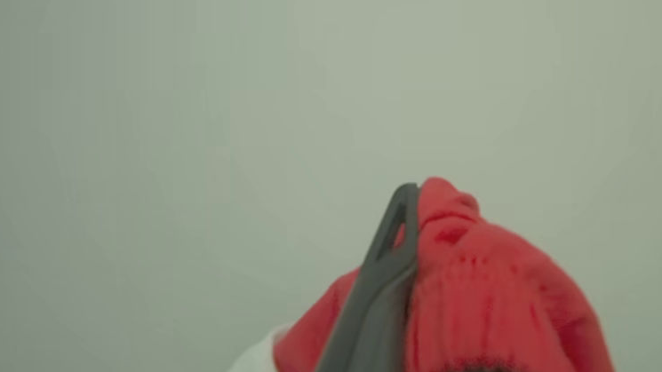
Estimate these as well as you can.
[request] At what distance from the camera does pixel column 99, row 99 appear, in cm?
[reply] approx. 71.7 cm
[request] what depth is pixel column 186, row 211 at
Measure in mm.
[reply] approx. 727 mm
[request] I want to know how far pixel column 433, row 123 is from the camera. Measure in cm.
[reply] approx. 67.1 cm
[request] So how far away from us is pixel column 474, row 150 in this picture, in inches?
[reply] approx. 26.4 in
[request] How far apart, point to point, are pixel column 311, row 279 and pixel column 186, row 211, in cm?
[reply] approx. 22.1 cm
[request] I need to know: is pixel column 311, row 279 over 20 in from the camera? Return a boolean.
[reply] true
